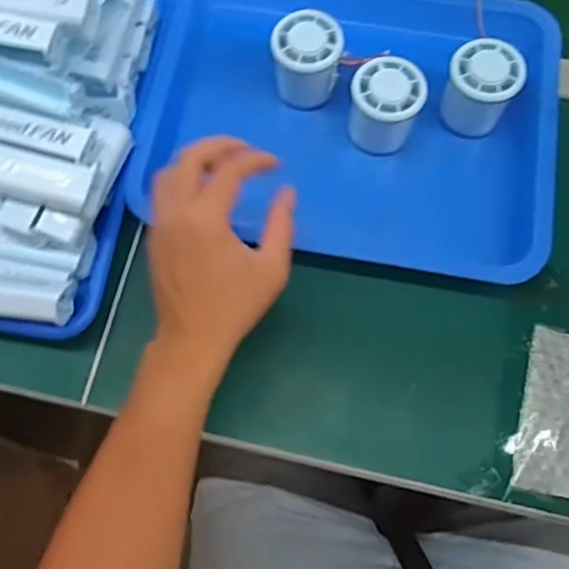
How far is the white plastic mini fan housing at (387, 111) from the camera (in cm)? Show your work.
Edge pixels: (387, 55), (387, 154)
True size ≈ 8.1 cm
Size in pixels = 154 − 55 = 99 px
Focal length ≈ 610 px
Distance from the camera = focal length × true size / size in pixels = 610 × 8.1 / 99 = 49.9 cm
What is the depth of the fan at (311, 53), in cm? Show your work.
Edge pixels: (306, 8), (306, 109)
True size ≈ 8.4 cm
Size in pixels = 109 − 8 = 101 px
Distance from the camera = focal length × true size / size in pixels = 610 × 8.4 / 101 = 50.7 cm
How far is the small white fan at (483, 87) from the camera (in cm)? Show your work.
Edge pixels: (482, 37), (482, 136)
True size ≈ 8.2 cm
Size in pixels = 136 − 37 = 99 px
Distance from the camera = focal length × true size / size in pixels = 610 × 8.2 / 99 = 50.5 cm
